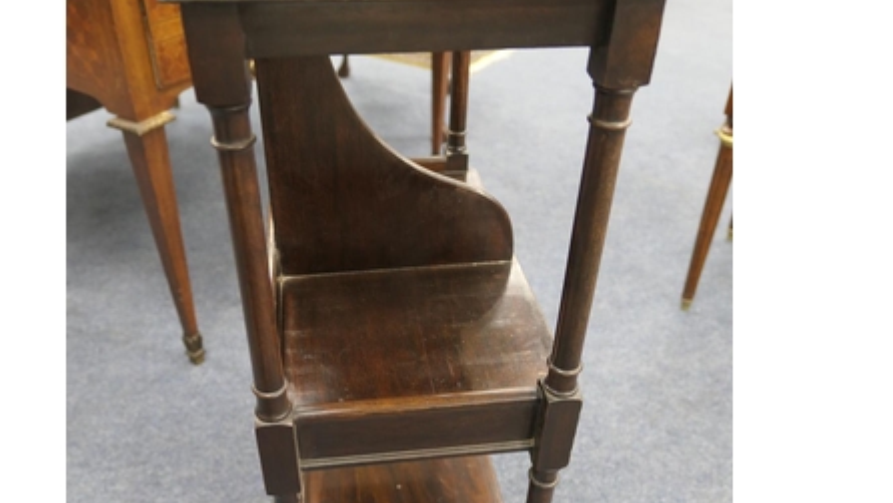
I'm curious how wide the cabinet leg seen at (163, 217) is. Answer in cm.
4.8

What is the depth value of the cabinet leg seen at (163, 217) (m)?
1.688

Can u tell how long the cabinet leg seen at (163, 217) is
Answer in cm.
41.4

